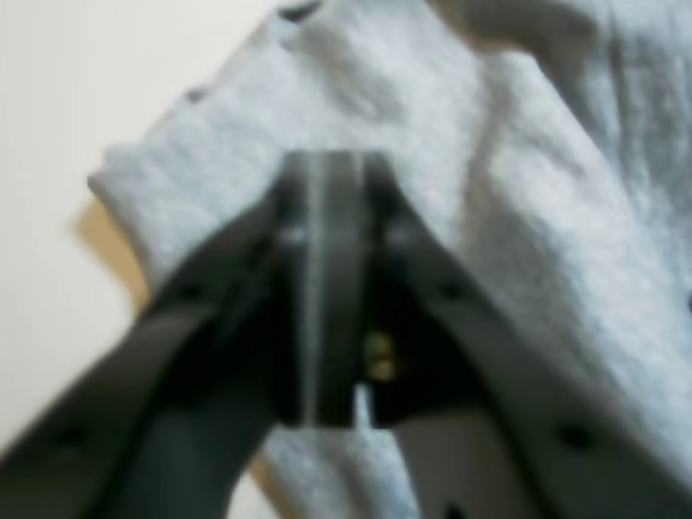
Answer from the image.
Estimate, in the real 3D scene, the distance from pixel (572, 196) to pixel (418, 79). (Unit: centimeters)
6.2 cm
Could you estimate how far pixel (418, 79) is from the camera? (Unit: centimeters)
21.3 cm
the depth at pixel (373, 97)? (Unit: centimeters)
21.5 cm
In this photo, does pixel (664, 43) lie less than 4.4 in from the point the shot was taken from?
no
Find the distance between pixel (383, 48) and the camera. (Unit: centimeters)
21.3 cm
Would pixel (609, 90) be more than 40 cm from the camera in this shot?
no
